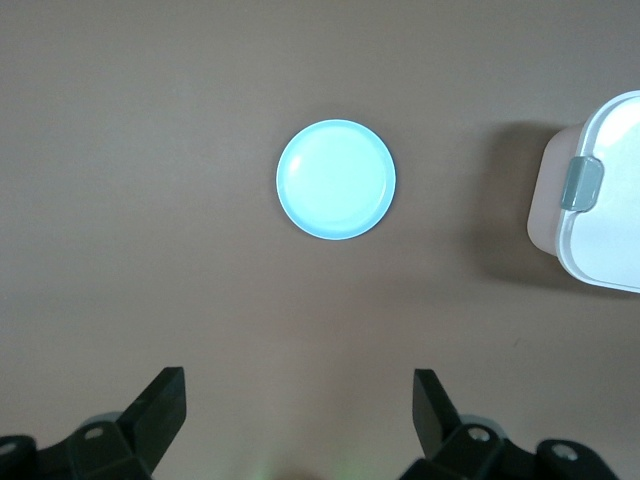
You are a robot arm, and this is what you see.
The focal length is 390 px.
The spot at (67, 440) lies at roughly 101 millimetres from the camera.
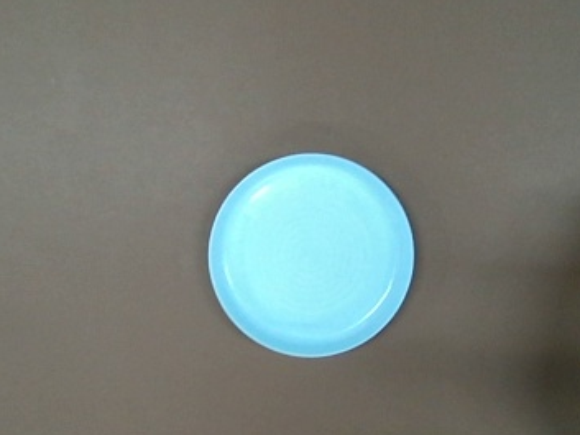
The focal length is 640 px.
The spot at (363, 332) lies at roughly 583 millimetres from the camera.
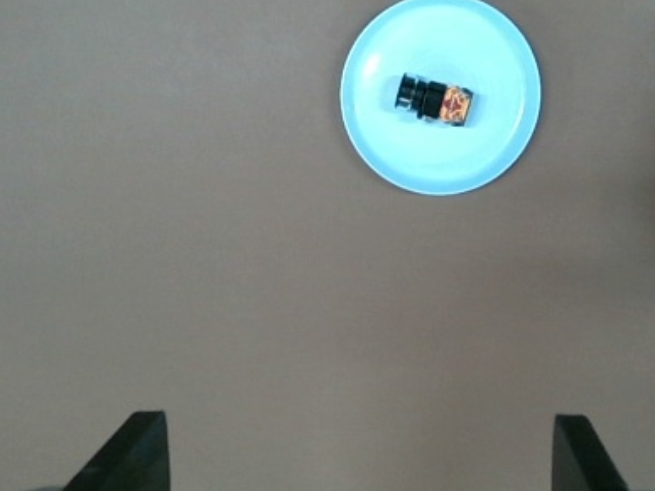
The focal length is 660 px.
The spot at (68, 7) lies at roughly 645 millimetres from the camera.
